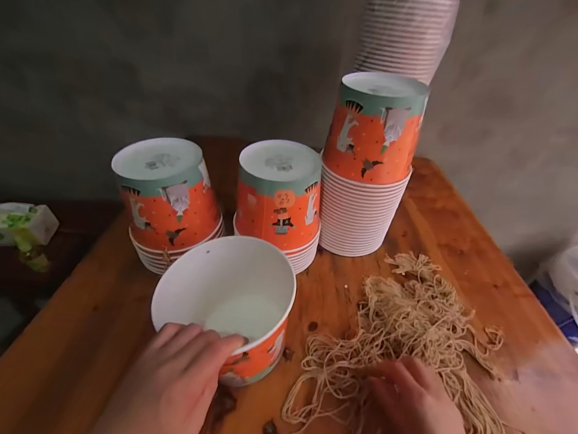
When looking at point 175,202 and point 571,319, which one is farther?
point 571,319

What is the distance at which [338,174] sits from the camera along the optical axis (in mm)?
443

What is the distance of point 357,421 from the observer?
1.089ft

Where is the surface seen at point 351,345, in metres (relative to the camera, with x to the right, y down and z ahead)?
(0.092, 0.189, 0.387)

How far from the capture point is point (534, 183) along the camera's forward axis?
0.904 meters

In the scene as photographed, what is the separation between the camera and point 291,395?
0.351 metres

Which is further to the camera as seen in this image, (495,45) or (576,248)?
(576,248)

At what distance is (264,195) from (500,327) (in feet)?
1.453

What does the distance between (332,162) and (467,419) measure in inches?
15.68

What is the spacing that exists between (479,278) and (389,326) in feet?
0.796

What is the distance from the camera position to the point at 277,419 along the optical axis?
331 mm

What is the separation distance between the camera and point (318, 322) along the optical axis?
0.429 meters

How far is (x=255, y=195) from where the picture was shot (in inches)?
15.49

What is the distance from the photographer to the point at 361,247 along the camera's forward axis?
527 mm

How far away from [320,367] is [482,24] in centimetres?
88.6

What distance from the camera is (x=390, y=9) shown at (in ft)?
1.438

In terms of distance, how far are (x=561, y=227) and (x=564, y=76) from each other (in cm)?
56.8

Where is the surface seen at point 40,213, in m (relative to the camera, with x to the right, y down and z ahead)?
(-0.699, -0.009, 0.737)

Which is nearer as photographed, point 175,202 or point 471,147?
point 175,202

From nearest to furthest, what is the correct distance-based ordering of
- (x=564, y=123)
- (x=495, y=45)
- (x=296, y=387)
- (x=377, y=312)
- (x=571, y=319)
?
1. (x=296, y=387)
2. (x=377, y=312)
3. (x=495, y=45)
4. (x=564, y=123)
5. (x=571, y=319)

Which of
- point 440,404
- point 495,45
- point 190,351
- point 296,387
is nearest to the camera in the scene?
point 190,351

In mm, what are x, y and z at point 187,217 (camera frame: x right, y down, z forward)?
(-163, 1, 421)

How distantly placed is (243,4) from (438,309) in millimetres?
845
